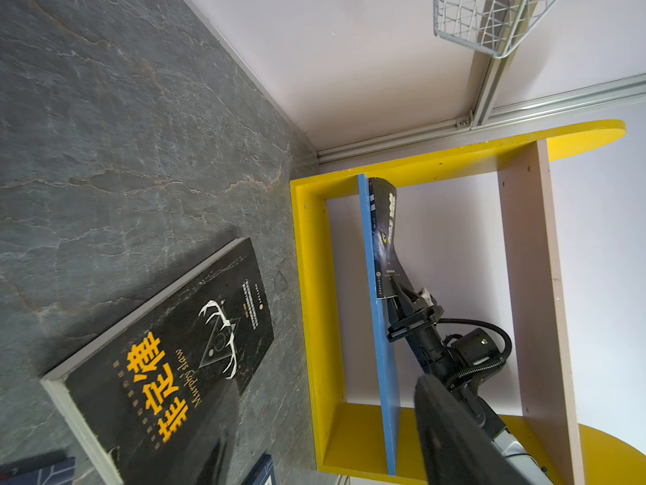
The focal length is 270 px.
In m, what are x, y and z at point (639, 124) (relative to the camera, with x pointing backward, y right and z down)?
(-0.553, 0.646, -0.226)

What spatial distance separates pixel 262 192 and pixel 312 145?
0.316 m

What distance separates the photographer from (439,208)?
0.650m

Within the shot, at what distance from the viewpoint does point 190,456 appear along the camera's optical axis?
0.070 m

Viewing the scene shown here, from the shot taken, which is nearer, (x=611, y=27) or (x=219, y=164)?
(x=219, y=164)

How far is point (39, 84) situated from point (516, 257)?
0.661 m

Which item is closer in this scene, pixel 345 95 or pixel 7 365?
pixel 7 365

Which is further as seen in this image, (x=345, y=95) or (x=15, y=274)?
(x=345, y=95)

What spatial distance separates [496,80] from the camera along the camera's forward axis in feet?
1.606

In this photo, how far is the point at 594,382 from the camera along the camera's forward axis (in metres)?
0.573

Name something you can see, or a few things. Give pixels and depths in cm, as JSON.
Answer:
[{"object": "antler design", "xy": [231, 344], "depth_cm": 29.8}]

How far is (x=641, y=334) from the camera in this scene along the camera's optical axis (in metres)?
0.551

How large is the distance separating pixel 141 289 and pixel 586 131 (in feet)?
1.924

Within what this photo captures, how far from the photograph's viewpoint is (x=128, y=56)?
0.230 metres

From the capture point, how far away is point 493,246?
0.619 metres

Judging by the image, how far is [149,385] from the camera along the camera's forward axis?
0.674ft

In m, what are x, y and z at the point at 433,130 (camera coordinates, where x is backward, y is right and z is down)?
(-0.666, 0.272, -0.258)

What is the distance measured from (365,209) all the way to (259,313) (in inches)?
9.54
